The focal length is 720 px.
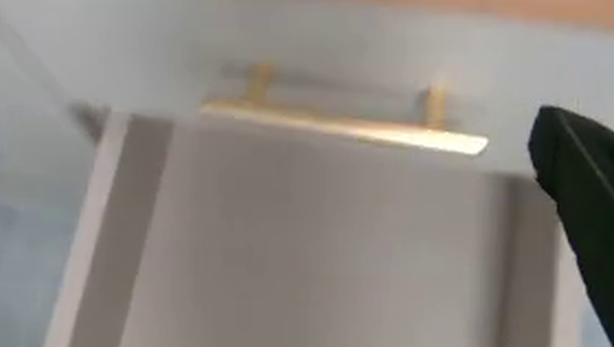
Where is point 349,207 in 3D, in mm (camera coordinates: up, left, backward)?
(-29, -35, -642)

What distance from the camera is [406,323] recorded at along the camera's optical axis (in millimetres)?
617

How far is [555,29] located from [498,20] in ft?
0.06

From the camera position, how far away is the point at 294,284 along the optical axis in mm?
632

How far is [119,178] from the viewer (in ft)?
1.89

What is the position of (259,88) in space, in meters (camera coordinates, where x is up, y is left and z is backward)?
(0.042, 0.024, -0.356)

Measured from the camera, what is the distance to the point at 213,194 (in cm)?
65.1

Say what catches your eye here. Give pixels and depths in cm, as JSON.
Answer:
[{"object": "open drawer", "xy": [308, 341], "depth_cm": 61.8}]

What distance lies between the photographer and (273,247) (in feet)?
2.10

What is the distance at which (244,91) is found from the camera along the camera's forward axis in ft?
1.19

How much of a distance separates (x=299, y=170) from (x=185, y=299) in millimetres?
154

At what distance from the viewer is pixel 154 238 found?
64.7 centimetres

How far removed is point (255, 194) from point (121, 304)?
0.503 ft

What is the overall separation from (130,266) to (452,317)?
277mm

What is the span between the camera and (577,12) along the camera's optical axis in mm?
262
